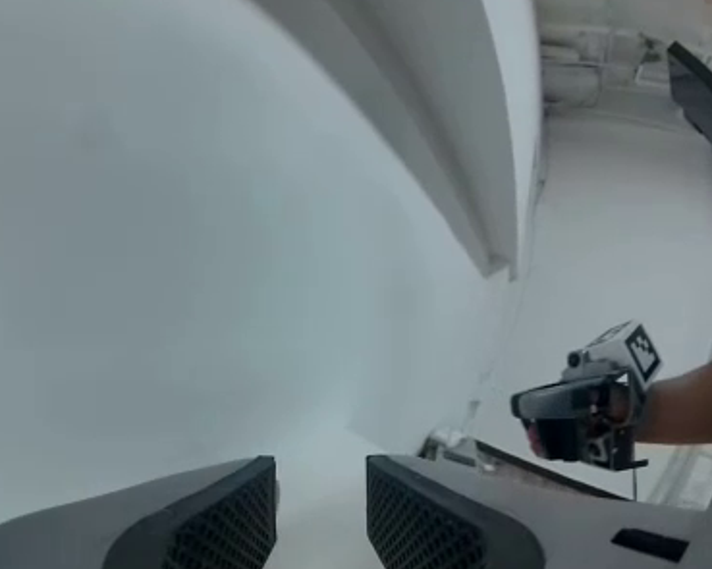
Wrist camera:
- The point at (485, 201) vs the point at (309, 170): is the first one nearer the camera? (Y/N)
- N
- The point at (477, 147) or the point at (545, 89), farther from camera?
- the point at (545, 89)
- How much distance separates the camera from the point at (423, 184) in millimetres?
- 724 mm
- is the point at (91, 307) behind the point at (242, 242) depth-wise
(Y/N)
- N
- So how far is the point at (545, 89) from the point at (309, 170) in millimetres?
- 3037 mm
